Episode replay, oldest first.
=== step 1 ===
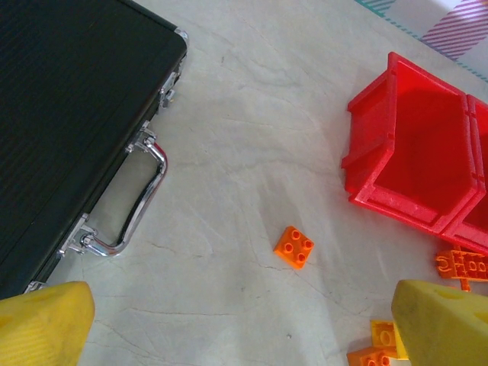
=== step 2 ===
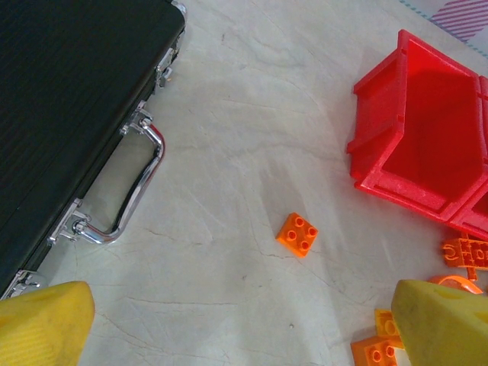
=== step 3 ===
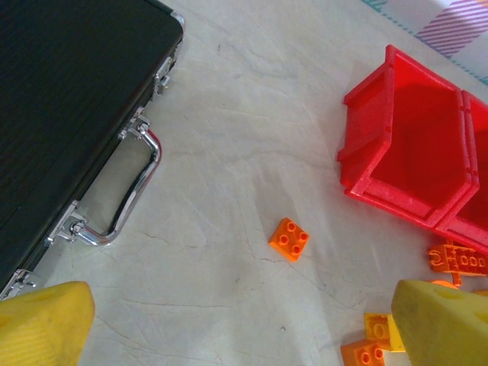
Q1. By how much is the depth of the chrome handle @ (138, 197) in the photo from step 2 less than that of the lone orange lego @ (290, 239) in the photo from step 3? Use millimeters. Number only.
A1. 44

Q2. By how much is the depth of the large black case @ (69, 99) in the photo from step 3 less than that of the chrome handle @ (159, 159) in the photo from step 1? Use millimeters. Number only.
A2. 66

